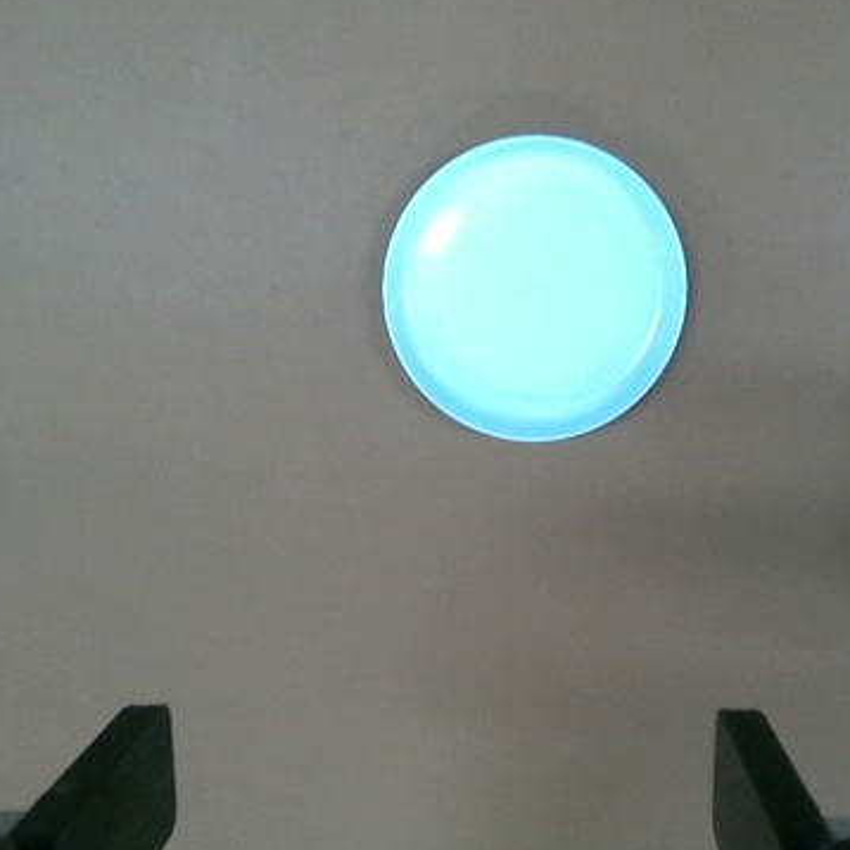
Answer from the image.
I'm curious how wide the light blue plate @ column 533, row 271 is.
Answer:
About 7.3 inches
